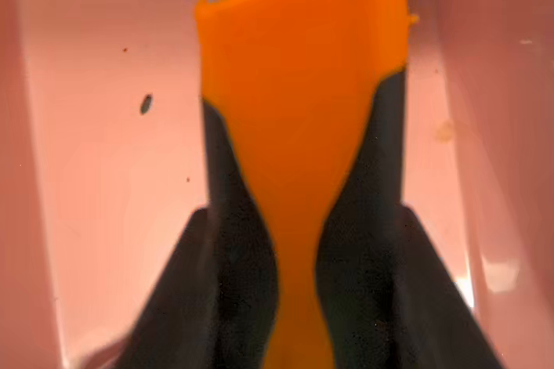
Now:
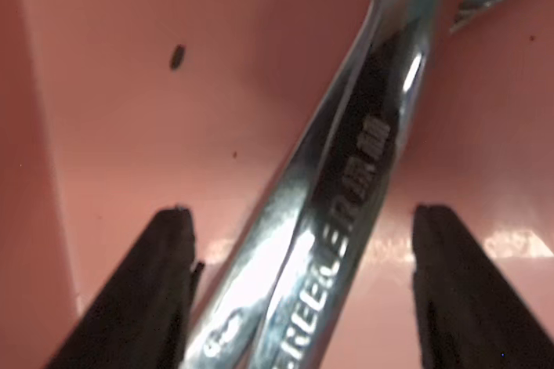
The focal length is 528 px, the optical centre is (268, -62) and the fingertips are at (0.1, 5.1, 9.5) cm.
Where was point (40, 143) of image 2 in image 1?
[30, 176]
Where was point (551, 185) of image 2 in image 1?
[418, 198]
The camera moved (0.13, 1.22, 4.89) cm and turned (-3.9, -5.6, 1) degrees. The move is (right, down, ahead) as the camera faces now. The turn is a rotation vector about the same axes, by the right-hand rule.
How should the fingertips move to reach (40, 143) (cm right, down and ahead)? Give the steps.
Match in image 1: (30, 176)
Lens distortion: small
With the camera's turn undone = (30, 176) rotated by (3.9, 5.6, -1) degrees = (99, 130)
Shift in x = 99 − 40 = 59 px
Pixels from centre = 99 − 268 = -169 px
Depth = (focal length × move right − pixels from centre × move ahead) ÷ shift = (528 × 0.13 − (-169) × 4.89) ÷ 59 = (68.64 − (-826.41)) ÷ 59 = 895.05 ÷ 59 = 15.2 cm
Right of the camera ≈ -6.6 cm
Down from the camera ≈ 5.5 cm
From the fingertips = (right, down, depth) − fingertips = (-6.6, 5.5, 15.2) − (0.1, 5.1, 9.5) = (-6.7, 0.4, 5.7) cm
Would the fingertips close on that exact spot? no
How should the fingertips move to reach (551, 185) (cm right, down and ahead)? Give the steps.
Match in image 1: (418, 198)
Lens distortion: small
With the camera's turn undone = (418, 198) rotated by (3.9, 5.6, -1) degrees = (474, 159)
Shift in x = 474 − 551 = -77 px
Pixels from centre = 474 − 268 = 206 px
Depth = (focal length × move right − pixels from centre × move ahead) ÷ shift = (528 × 0.13 − 206 × 4.89) ÷ (-77) = (68.64 − 1007.34) ÷ (-77) = -938.7 ÷ (-77) = 12.2 cm
Right of the camera ≈ 6.5 cm
Down from the camera ≈ 5.3 cm
From the fingertips = (right, down, depth) − fingertips = (6.5, 5.3, 12.2) − (0.1, 5.1, 9.5) = (6.4, 0.2, 2.7) cm
Would the fingertips close on that exact spot? no
